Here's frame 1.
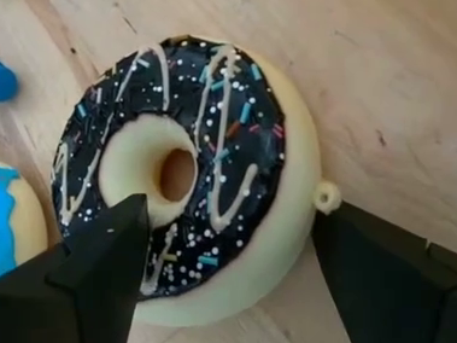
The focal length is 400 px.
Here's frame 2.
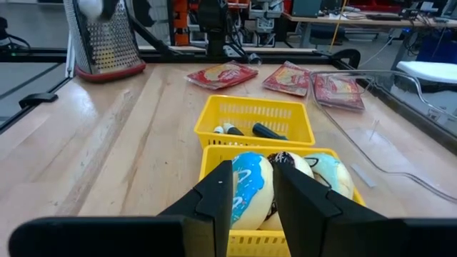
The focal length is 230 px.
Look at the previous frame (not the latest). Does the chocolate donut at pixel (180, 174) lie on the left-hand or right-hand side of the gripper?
Left

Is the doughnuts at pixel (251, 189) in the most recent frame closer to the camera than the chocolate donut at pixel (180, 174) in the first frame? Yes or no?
No

